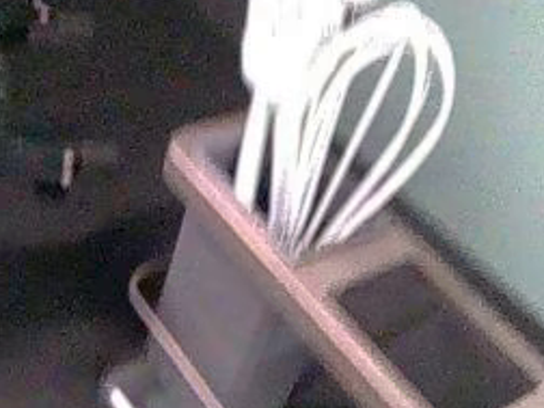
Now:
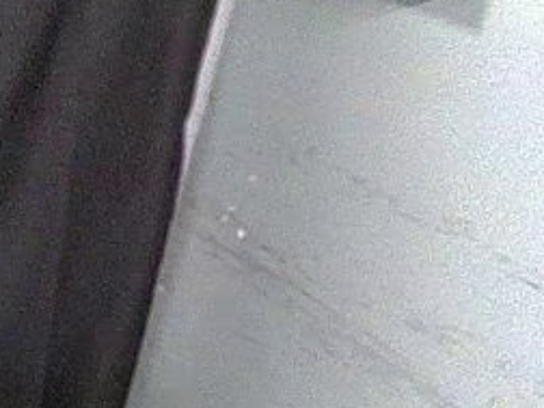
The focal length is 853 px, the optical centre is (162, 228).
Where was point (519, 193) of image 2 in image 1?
out of view
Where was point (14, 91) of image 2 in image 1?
out of view
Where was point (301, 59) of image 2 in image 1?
out of view
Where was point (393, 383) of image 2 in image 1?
out of view
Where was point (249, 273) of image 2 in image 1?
out of view
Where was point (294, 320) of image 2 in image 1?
out of view
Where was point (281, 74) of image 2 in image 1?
out of view
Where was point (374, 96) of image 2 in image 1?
out of view
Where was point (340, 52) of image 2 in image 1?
out of view
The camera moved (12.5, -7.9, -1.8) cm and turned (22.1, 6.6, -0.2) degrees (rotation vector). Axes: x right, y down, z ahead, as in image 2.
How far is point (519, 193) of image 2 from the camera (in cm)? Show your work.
Same point in image 1: out of view, so can't triangulate
Estimated depth ≈ 68.2 cm
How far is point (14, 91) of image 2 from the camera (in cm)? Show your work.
Same point in image 1: out of view, so can't triangulate
Estimated depth ≈ 86.7 cm
